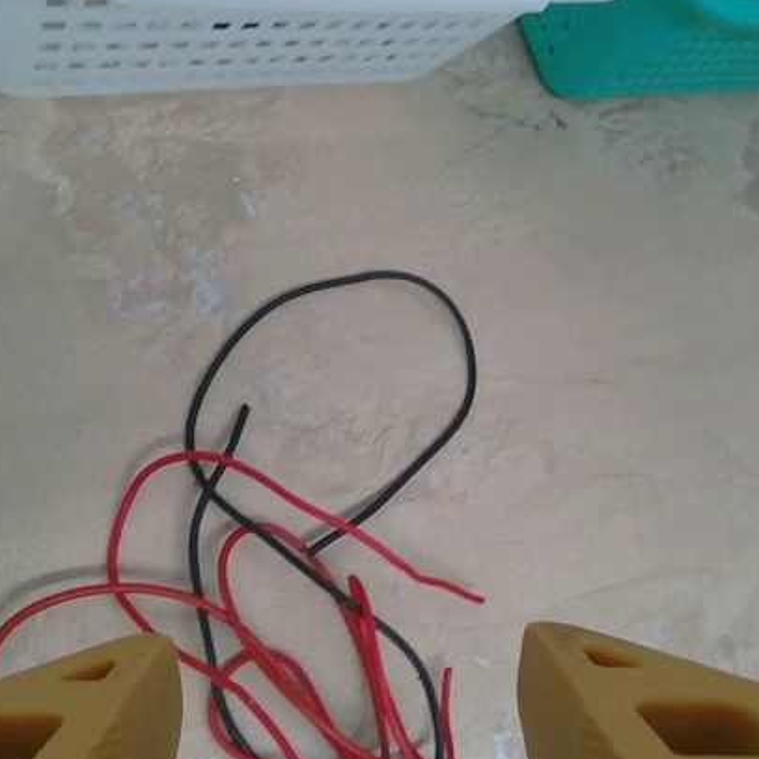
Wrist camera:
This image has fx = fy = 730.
Sideways move to line up with the teal basket at <711, 21>, please. I need it in millimeters.
142 mm right
How should I move — left/right, up/down — so the gripper aims at the white basket at <49, 25> (millimeters)?
85 mm left, 76 mm up
What's the depth of the teal basket at <711, 21> in this frame (millimeters)?
279 mm
How far is the white basket at <49, 25> in front of your fingers, counting only the gripper's forward direction (millimeters)?
164 mm
